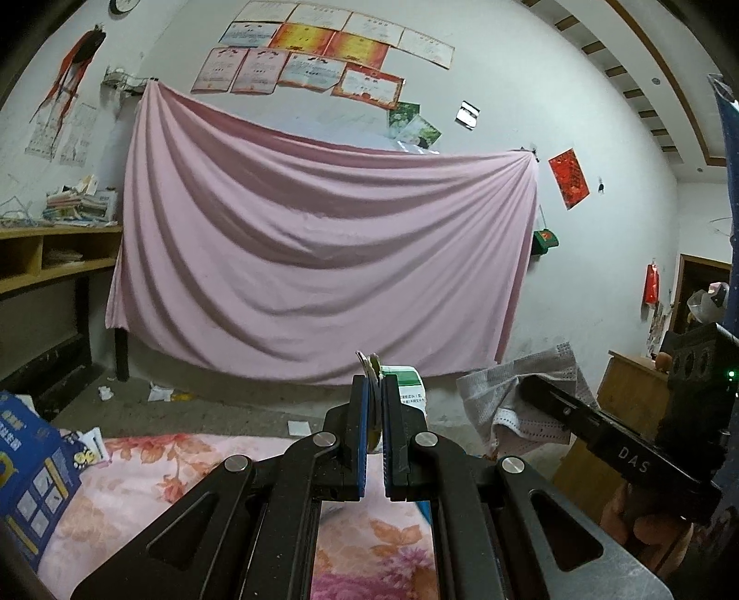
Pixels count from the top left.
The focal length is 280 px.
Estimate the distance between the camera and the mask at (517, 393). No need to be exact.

174 mm

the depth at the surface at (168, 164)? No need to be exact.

778 mm

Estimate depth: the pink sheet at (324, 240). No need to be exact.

1029 mm

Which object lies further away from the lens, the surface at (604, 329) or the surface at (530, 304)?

the surface at (604, 329)

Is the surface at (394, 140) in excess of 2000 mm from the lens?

nope

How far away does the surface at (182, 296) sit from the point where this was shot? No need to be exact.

889 mm

